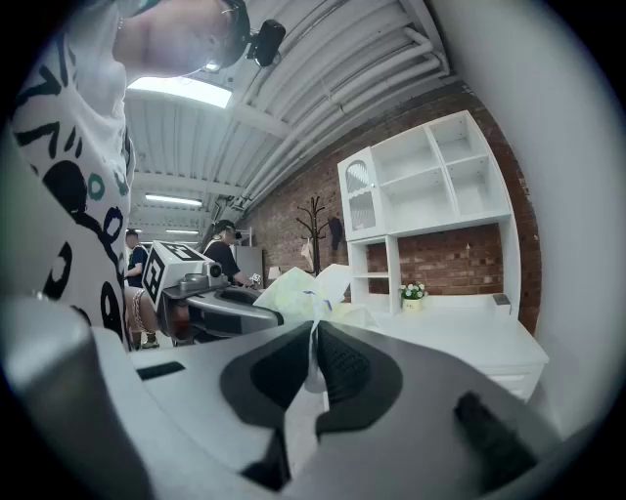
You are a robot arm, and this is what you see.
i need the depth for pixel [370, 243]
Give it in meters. 1.091
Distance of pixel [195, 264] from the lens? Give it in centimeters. 15.6
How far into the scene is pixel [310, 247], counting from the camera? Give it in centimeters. 139.9
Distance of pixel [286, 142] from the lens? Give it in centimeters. 153.3
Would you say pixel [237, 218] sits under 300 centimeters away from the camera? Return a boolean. False
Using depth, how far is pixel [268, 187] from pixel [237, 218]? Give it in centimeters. 202.5
